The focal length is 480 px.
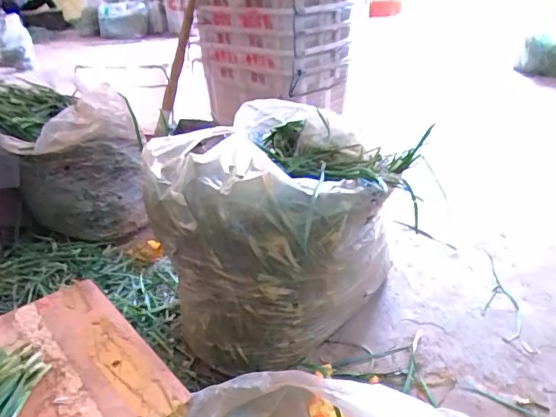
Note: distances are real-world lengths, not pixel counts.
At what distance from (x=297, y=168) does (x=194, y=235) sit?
0.273 metres

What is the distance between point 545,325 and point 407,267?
0.327m

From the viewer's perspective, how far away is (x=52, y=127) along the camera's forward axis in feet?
3.971

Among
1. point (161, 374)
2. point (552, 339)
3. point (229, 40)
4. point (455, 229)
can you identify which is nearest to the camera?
point (161, 374)

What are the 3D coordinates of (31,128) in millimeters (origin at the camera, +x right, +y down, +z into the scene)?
(-671, -218, 1315)

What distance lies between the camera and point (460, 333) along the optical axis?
3.385 feet

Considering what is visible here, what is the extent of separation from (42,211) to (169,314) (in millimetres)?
535

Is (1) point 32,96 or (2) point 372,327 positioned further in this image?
(1) point 32,96

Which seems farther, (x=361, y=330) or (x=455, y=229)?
(x=455, y=229)

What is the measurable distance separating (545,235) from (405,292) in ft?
1.421

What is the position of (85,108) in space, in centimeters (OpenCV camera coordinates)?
(-51.1, -26.4, 128.5)

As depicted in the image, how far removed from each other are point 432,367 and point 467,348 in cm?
10.3

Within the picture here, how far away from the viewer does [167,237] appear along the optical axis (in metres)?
0.866

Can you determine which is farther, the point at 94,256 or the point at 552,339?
the point at 94,256

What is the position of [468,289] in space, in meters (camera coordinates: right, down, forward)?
(0.450, 0.193, 1.139)

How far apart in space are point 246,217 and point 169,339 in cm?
38.8

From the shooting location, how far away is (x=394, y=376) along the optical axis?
925 millimetres

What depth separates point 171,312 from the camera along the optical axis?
3.626 feet

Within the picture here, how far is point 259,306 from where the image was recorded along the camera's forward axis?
86.4 centimetres

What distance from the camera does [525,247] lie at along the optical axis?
1235 millimetres

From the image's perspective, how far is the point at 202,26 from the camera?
191.7 centimetres

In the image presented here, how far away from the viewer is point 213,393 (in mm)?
700

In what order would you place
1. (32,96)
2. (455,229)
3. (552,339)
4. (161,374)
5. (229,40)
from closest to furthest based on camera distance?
1. (161,374)
2. (552,339)
3. (455,229)
4. (32,96)
5. (229,40)
